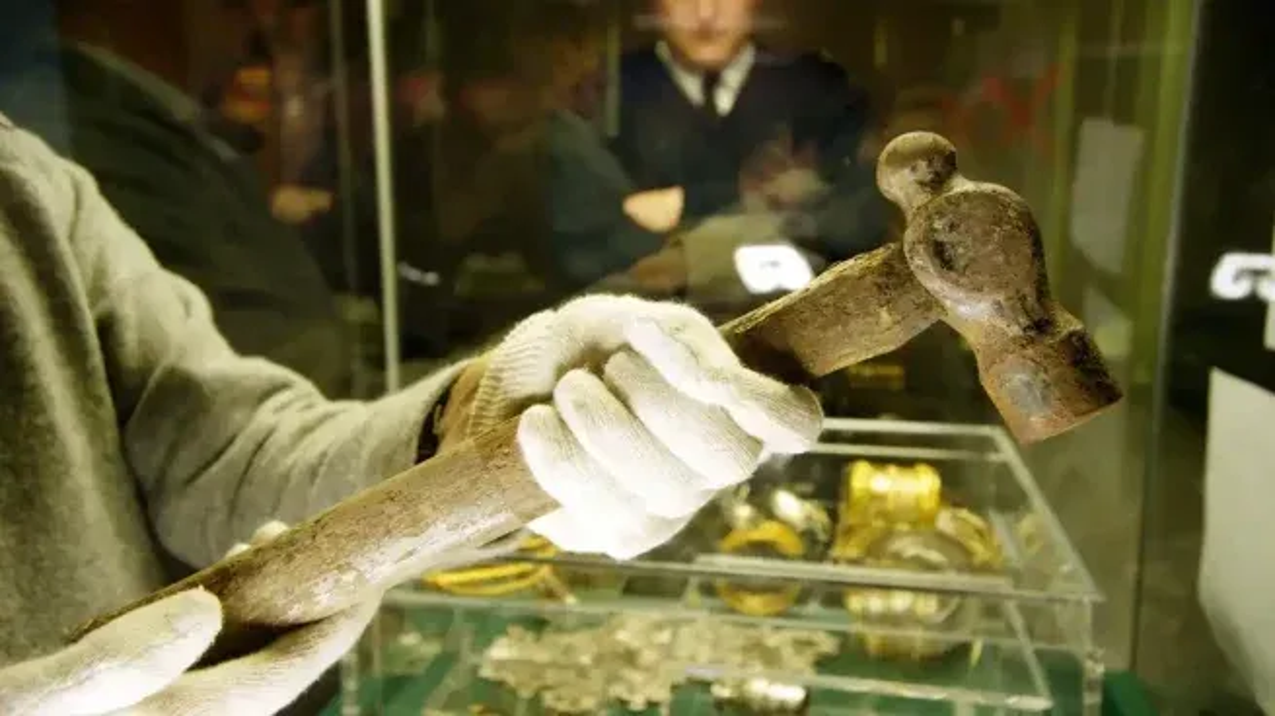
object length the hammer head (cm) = 10.3
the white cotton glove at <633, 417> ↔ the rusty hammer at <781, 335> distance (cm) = 5.6
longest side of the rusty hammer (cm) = 32.7
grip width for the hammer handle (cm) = 3.3
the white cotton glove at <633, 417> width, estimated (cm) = 10.8
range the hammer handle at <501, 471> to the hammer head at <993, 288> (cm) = 16.9
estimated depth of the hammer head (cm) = 60.5
